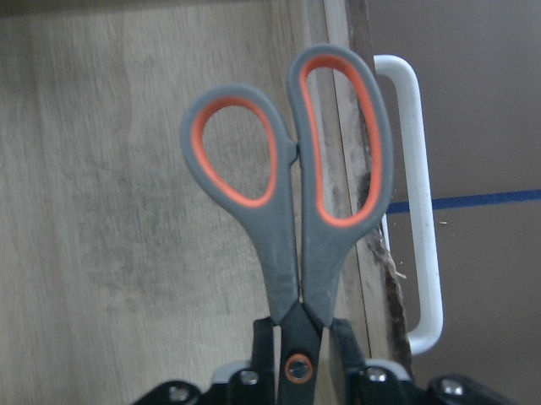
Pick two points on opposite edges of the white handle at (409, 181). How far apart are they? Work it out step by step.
Actual size ≈ 16.4 cm
Edges: (394, 55), (429, 348)
Apparent size = √((429 - 394)² + (348 - 55)²) = 295 px
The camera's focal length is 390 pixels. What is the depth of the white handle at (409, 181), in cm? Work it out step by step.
Depth = focal length · actual size / apparent size = 390 · 16.4 / 295 = 21.7 cm
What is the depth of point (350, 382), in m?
0.12
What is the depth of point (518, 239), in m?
0.36
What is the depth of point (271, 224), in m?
0.14
